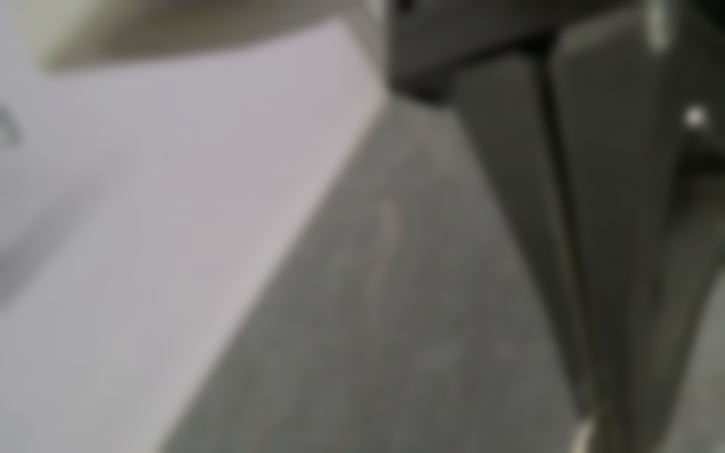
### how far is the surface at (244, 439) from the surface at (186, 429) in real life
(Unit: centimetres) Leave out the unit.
8.4

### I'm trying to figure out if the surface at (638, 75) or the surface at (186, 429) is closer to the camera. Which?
surface at (638, 75)

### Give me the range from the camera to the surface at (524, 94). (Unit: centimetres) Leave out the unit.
10.1

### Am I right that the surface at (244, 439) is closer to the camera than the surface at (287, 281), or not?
Yes

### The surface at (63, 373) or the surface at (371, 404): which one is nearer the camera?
surface at (371, 404)

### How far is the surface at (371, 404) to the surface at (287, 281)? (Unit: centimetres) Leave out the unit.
22.5

